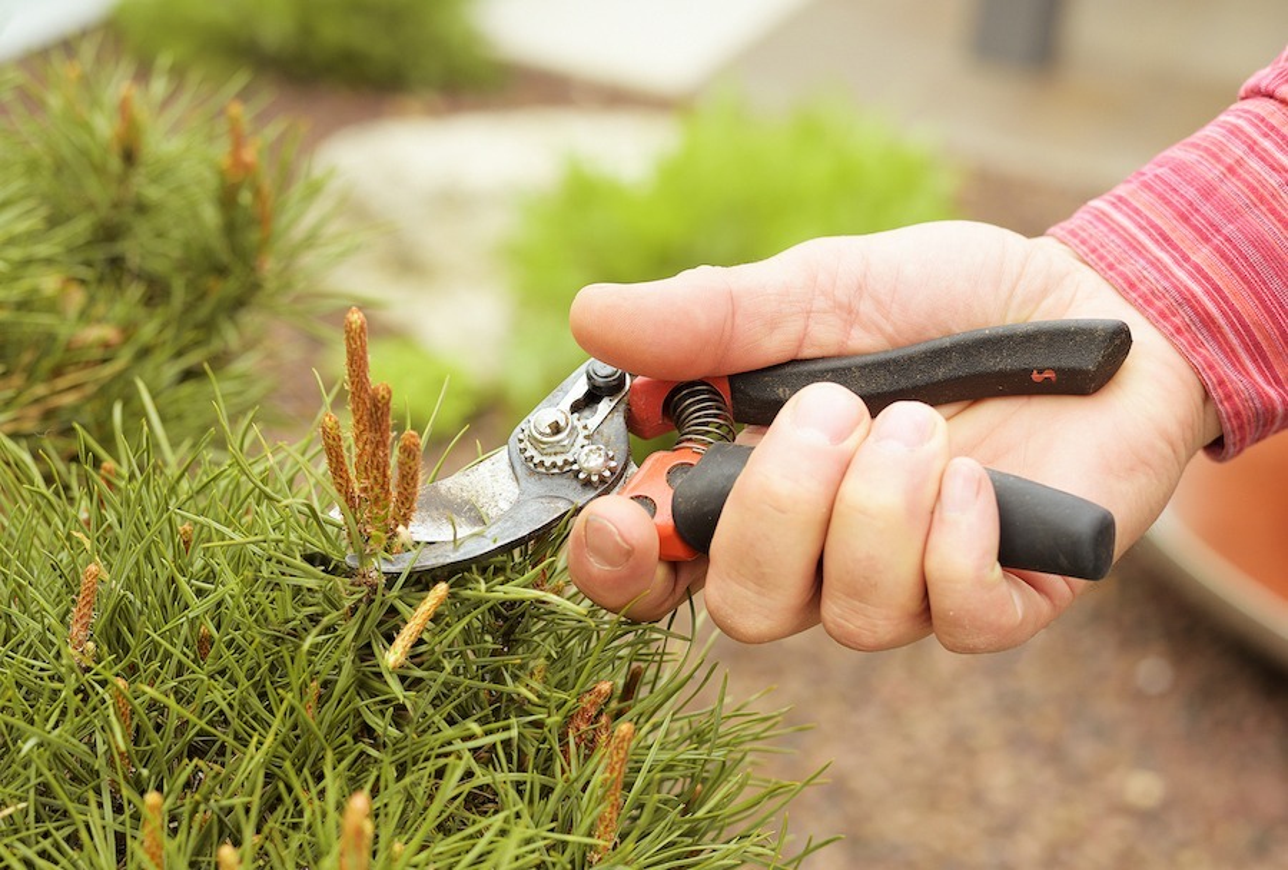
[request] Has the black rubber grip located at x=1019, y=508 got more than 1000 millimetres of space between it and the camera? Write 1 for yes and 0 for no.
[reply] 0
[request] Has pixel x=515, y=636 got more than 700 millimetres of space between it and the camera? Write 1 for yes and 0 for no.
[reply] 0
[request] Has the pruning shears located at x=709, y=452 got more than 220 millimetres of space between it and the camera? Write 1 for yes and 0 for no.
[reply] 1
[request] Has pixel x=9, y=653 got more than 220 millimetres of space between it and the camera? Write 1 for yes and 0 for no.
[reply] 1
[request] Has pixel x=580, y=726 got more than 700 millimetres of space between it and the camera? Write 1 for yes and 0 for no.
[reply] 0
